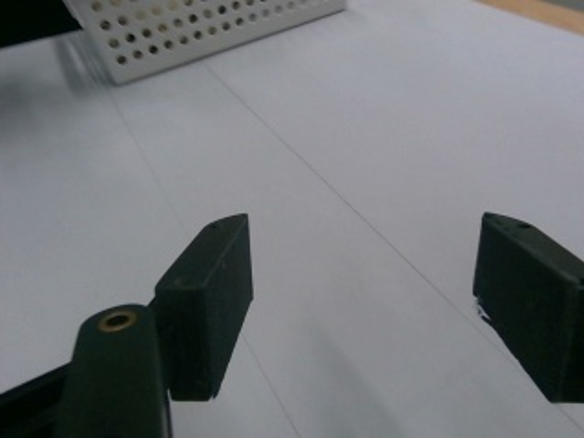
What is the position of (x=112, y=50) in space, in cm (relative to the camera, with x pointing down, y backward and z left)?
(-15.2, -36.9, 16.0)

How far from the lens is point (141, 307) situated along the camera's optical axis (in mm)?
73

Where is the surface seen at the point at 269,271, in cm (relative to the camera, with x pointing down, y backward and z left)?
(2.8, -21.9, 1.2)

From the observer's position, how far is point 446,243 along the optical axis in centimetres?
21.4

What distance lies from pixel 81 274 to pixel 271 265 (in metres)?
0.109

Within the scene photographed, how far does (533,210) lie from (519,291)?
0.553ft

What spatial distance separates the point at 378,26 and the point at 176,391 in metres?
0.435

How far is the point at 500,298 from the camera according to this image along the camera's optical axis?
8.8 cm

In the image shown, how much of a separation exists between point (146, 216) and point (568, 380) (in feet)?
0.796

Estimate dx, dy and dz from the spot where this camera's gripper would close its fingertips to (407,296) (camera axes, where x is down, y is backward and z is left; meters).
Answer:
(0.031, -0.084, -0.039)

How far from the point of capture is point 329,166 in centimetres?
27.3

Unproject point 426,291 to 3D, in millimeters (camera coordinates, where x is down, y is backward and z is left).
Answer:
(36, -195, -68)

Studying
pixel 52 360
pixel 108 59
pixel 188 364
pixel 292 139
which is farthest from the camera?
pixel 108 59

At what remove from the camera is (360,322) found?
18.9 centimetres

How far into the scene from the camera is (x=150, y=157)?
1.001 ft

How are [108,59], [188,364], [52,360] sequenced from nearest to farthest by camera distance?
[188,364] < [52,360] < [108,59]

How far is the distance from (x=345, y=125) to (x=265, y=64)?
130mm

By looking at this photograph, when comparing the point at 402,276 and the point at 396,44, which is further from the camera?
the point at 396,44

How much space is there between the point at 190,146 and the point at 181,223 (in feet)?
0.267

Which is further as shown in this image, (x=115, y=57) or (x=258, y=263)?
(x=115, y=57)

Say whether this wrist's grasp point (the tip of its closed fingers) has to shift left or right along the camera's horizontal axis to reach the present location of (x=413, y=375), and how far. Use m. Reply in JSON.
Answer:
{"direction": "right", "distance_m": 0.034}

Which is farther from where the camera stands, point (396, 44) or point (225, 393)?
point (396, 44)

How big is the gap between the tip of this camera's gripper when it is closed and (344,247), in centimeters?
11.2

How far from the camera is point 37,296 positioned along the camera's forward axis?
22.8cm

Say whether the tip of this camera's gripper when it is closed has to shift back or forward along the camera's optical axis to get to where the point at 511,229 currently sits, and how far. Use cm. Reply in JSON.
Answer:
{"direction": "back", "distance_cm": 2.3}

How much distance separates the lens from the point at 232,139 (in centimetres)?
30.9

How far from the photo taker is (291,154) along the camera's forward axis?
0.944ft
